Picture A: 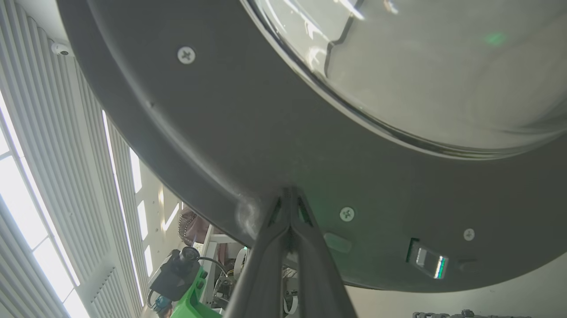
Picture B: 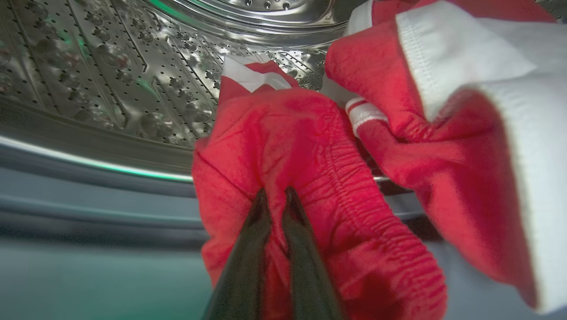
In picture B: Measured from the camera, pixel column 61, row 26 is 0.19m away.
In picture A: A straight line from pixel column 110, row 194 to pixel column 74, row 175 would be 0.64m long.
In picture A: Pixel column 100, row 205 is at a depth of 2.78m.
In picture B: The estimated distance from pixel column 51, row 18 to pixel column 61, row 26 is 0.01m.
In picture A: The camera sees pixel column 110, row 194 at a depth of 2.92m.
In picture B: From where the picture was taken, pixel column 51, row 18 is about 0.19m away.
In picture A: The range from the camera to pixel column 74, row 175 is 2.34m.
